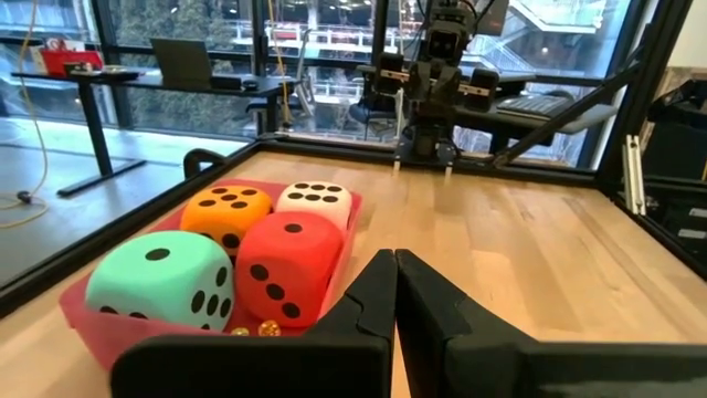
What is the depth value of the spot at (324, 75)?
It's about 2.594 m away.

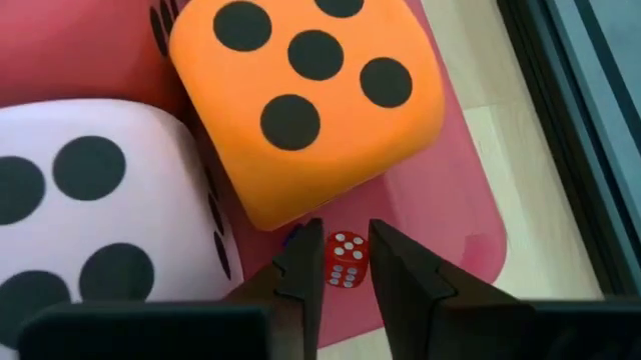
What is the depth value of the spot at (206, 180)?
It's about 0.121 m away.

